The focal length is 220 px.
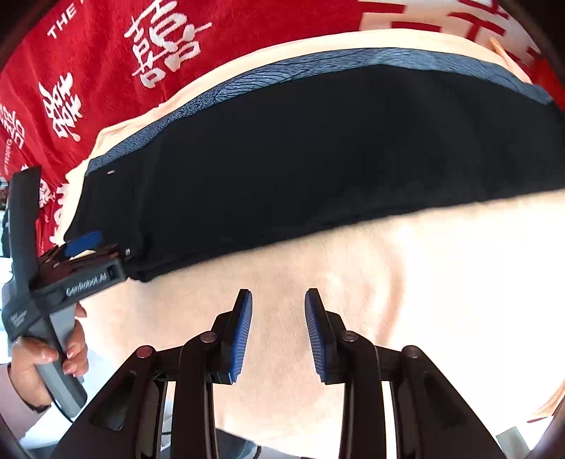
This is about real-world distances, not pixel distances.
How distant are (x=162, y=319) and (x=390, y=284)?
0.220 metres

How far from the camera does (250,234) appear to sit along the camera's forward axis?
0.157 meters

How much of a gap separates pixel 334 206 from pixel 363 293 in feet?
0.192

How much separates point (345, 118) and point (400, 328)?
154 millimetres

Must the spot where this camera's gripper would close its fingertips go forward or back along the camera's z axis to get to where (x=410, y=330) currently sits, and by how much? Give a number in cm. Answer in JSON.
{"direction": "back", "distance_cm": 2.1}

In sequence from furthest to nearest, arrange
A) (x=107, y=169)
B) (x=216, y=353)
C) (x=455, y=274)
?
(x=107, y=169) → (x=455, y=274) → (x=216, y=353)

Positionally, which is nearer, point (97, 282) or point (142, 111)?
point (97, 282)

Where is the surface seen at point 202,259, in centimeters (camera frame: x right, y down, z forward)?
(-6.1, 1.7, 17.1)

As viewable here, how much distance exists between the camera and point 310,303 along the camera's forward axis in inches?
4.04

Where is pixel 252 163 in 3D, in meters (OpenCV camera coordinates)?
(-0.020, -0.061, 0.167)

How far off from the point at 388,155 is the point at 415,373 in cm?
12.8

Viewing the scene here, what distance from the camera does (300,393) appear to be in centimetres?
11.8

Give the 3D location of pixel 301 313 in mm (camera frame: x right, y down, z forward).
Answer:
(16, 48, 136)

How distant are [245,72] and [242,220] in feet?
0.505

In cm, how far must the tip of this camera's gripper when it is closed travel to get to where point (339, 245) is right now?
5.1

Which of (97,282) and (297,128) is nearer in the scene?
(97,282)

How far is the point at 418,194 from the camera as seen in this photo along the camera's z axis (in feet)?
0.376

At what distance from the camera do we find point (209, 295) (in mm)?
170

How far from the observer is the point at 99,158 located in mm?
293

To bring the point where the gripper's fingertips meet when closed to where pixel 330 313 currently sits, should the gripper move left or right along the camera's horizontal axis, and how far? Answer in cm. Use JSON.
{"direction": "right", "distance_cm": 2.4}

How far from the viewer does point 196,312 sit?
177mm

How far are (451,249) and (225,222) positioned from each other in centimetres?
16.6

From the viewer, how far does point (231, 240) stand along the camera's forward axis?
163mm

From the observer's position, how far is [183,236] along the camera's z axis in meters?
0.183

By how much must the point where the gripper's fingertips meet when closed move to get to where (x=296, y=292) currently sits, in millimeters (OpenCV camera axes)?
(12, -1, 11)

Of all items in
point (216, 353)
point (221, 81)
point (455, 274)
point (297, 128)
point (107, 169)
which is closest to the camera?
point (216, 353)

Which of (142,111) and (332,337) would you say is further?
(142,111)
